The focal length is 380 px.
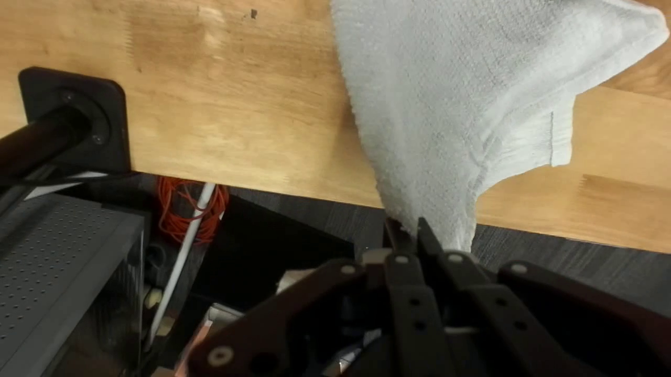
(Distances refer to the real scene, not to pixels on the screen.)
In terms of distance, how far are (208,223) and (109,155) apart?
112.0cm

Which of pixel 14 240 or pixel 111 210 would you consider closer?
pixel 14 240

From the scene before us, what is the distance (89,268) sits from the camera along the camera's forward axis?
42.68 inches

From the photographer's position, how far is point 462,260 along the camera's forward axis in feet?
0.42

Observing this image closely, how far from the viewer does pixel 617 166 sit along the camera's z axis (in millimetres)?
349

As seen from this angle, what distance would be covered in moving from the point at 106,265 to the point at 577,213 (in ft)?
3.88

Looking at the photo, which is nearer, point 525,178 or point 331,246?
point 525,178

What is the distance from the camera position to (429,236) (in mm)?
148

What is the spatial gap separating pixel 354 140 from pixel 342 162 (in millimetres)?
23

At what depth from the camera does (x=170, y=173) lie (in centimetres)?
34.4

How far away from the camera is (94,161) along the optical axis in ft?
1.07

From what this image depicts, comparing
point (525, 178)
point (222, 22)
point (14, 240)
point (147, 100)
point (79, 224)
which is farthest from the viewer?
point (79, 224)

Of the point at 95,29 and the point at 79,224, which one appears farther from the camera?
the point at 79,224

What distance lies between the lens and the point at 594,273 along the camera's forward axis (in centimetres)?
145.1

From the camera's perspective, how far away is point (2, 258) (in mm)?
1022

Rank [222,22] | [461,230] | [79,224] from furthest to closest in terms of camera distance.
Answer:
[79,224] → [222,22] → [461,230]

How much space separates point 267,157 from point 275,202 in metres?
1.03

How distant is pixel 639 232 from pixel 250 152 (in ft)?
1.28

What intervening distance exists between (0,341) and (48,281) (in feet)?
0.62

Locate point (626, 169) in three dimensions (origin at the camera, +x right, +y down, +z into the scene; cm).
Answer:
(26.3, -1.9, 35.1)

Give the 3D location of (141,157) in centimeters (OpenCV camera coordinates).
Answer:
(-17.1, -2.9, 33.6)

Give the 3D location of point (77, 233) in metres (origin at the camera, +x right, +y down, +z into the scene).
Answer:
(-0.793, 0.131, 1.175)

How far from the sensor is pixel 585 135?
13.13 inches
